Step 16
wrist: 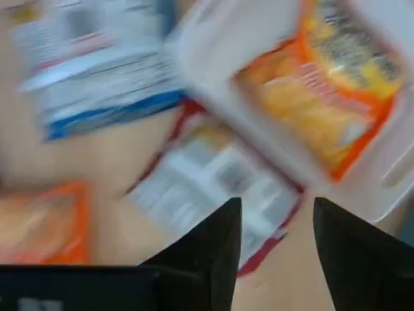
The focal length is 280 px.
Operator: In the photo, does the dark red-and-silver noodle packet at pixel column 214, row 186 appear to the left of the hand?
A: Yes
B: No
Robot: A
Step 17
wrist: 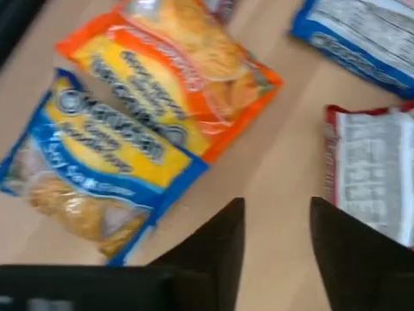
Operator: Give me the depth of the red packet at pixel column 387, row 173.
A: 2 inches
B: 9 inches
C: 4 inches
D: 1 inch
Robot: B
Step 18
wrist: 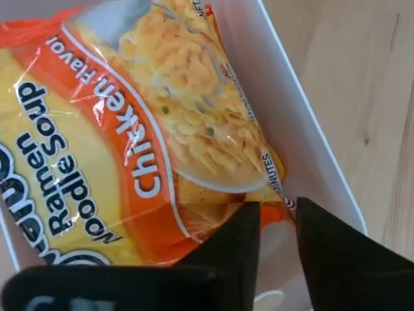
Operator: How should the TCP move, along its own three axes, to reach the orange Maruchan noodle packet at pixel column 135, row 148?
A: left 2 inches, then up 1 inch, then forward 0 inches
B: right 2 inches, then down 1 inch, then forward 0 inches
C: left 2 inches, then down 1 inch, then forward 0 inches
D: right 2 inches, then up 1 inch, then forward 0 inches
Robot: A
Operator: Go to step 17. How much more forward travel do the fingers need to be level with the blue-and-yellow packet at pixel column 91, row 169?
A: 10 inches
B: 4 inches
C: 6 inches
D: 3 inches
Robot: B
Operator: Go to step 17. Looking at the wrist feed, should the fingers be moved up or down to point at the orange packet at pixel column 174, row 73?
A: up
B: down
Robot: A
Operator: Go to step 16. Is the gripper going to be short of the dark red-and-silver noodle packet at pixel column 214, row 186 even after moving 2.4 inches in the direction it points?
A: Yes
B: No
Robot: A
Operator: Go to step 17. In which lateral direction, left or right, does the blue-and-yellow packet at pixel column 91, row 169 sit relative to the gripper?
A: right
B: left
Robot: B
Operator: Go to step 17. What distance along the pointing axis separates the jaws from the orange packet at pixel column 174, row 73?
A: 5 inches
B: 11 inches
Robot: A
